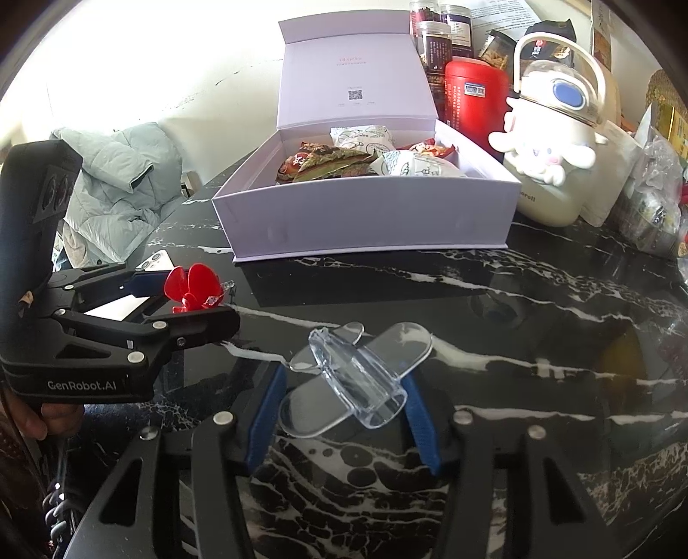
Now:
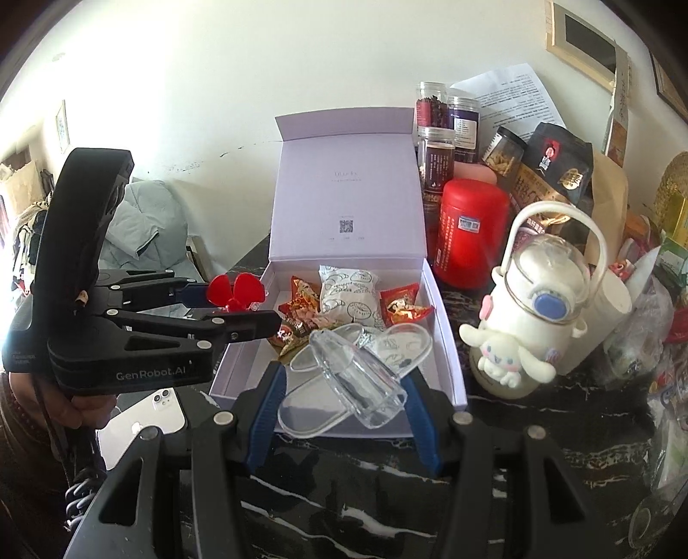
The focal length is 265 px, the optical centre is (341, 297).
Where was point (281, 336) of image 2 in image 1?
[296, 162]
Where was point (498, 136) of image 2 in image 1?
[490, 37]
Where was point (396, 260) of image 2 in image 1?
[408, 121]
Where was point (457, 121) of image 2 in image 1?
[451, 23]
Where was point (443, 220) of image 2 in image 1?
[448, 92]
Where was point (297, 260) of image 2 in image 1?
[307, 125]
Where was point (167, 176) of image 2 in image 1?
[160, 117]
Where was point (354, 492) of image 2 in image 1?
[412, 309]
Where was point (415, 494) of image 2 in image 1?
[492, 310]
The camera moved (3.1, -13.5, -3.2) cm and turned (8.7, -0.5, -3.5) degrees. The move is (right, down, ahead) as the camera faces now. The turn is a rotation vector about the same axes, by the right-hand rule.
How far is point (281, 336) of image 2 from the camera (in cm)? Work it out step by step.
In image 1: (296, 162)
Lens distortion: too large to triangulate
Estimated depth ≈ 27.4 cm
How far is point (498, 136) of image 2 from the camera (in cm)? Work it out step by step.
In image 1: (490, 37)
Lens distortion: too large to triangulate
Estimated depth ≈ 32.6 cm
